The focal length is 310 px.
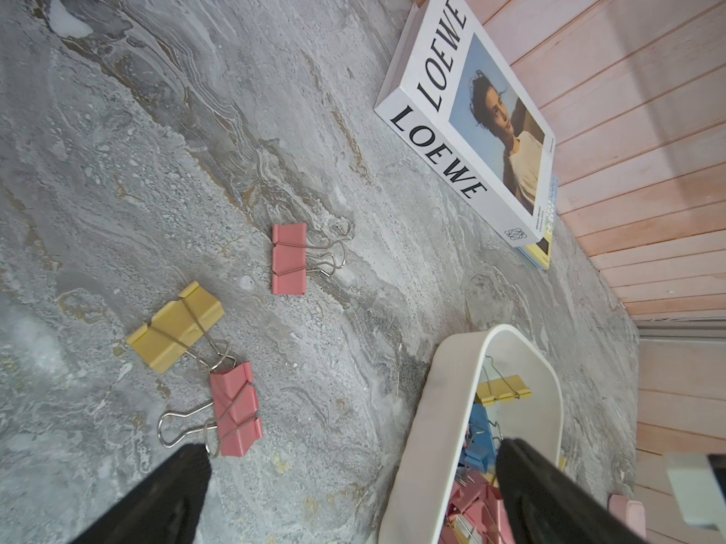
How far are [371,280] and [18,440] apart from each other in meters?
0.240

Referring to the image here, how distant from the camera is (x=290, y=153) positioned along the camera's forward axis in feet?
0.837

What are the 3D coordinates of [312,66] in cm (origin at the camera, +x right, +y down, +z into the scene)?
(-4.6, -17.4, 27.9)

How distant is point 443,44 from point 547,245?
30.2cm

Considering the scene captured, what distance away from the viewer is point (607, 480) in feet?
1.757

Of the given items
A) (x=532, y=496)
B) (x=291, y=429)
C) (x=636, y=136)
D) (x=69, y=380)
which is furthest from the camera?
(x=636, y=136)

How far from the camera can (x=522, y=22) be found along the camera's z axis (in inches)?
15.28

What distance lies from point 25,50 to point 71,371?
169 millimetres

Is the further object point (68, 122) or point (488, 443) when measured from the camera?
point (488, 443)

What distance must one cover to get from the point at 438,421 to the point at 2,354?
283 mm

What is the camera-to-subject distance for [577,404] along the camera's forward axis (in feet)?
1.647

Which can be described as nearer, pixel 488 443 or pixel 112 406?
pixel 112 406

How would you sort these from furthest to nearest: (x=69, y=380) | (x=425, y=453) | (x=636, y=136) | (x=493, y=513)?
(x=636, y=136) > (x=493, y=513) > (x=425, y=453) > (x=69, y=380)

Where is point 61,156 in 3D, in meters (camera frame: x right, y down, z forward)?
(-0.171, -0.061, 0.169)

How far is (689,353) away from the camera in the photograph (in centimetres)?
68.5

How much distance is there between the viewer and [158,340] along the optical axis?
173 mm

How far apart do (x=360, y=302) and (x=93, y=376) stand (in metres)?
0.188

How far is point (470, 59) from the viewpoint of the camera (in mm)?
357

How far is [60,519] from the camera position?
150mm

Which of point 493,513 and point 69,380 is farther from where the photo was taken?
point 493,513

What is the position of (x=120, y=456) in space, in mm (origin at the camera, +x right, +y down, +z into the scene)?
(-138, 98, 168)

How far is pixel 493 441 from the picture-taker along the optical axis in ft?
1.056
